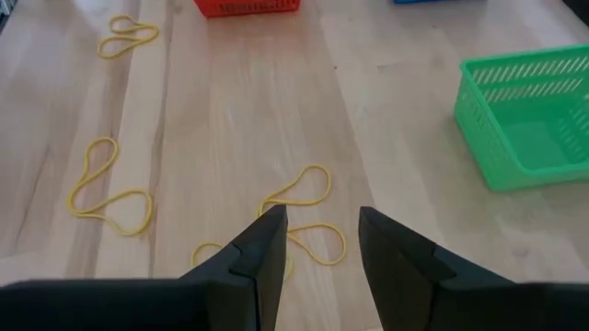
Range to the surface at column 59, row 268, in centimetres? 24.0 centimetres.
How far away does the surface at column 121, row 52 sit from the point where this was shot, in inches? 14.3 inches.
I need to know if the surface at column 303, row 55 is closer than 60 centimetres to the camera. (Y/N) Y.
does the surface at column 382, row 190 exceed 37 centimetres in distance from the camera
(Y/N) N.
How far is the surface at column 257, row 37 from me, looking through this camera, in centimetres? 36.5 centimetres.
